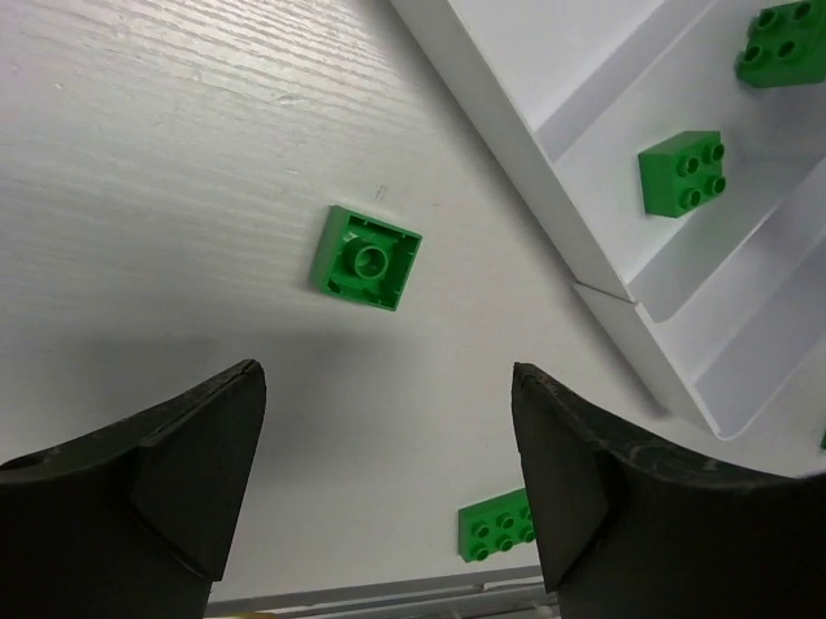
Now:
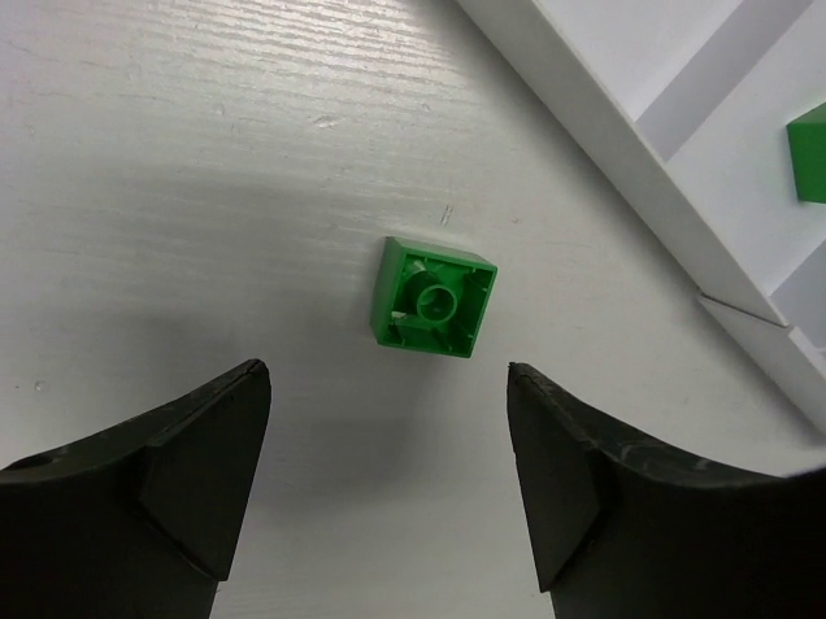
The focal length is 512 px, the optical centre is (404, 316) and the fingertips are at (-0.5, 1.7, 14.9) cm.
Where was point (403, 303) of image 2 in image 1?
[341, 263]
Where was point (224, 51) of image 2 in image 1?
[205, 26]
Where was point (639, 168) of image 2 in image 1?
[535, 168]
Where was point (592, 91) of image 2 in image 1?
[504, 102]
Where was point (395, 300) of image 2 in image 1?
[335, 259]
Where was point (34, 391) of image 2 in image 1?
out of view
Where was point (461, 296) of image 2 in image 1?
[391, 259]
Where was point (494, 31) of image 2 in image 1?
[430, 47]
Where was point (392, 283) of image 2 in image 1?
[334, 244]
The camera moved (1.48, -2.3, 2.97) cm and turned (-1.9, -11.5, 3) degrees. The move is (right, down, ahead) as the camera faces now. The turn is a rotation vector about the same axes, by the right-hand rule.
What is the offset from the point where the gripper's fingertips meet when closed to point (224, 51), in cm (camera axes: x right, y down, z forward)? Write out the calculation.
Same point in image 1: (205, 26)
Lens distortion: small
Corrected for the turn = (205, 26) rotated by (1.9, 11.5, -3) degrees = (299, 29)
Shift in x = 299 - 224 = 75 px
Pixels from centre = 299 - 404 = -105 px
Depth = (focal length * move right - pixels from centre * move ahead) / shift = (512 * 1.48 - (-105) * 2.97) / 75 = (757.76 - (-311.85)) / 75 = 1069.61 / 75 = 14.3 cm
Right of the camera = (x - centre x) * depth / focal length = (224 - 404) * 14.3 / 512 = -5.0 cm
Down from the camera = (y - centre y) * depth / focal length = (51 - 316) * 14.3 / 512 = -7.4 cm
Offset = (right, down, depth) - fingertips = (-5.0, -7.4, 14.3) - (-0.5, 1.7, 14.9) = (-4.5, -9.1, -0.6) cm
Between the fingers? no
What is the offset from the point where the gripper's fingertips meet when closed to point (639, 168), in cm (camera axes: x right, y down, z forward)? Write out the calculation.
Same point in image 1: (535, 168)
Lens distortion: small
Corrected for the turn = (535, 168) rotated by (1.9, 11.5, -3) degrees = (645, 127)
Shift in y = 127 - 168 = -41 px
Pixels from centre = 127 - 316 = -189 px
Depth = (focal length * move down - pixels from centre * move ahead) / shift = (512 * (-2.3) - (-189) * 2.97) / (-41) = (-1177.6 - (-561.33)) / (-41) = -616.27 / (-41) = 15.0 cm
Right of the camera = (x - centre x) * depth / focal length = (639 - 404) * 15.0 / 512 = 6.9 cm
Down from the camera = (y - centre y) * depth / focal length = (168 - 316) * 15.0 / 512 = -4.3 cm
Offset = (right, down, depth) - fingertips = (6.9, -4.3, 15.0) - (-0.5, 1.7, 14.9) = (7.4, -6.0, 0.1) cm
Between the fingers? no
